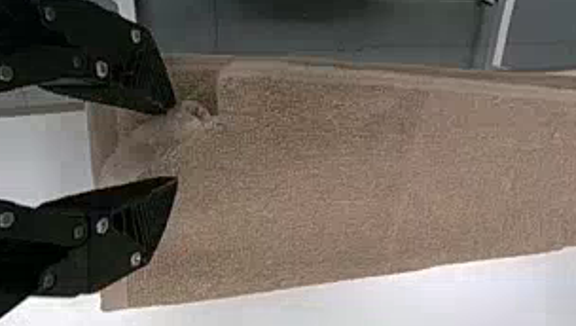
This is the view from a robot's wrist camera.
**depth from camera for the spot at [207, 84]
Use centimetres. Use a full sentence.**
Seen from the camera, the spot at [207, 84] lies at a depth of 24 centimetres.

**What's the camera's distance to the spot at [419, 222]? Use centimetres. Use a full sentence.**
The depth of the spot at [419, 222] is 32 centimetres.

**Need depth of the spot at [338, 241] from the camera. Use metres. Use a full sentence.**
In camera coordinates, the spot at [338, 241] has a depth of 0.30 metres.

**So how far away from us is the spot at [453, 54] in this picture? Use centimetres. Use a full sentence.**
From where the picture was taken, the spot at [453, 54] is about 124 centimetres away.

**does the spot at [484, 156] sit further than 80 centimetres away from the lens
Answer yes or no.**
No

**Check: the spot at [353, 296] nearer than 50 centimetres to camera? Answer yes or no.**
Yes

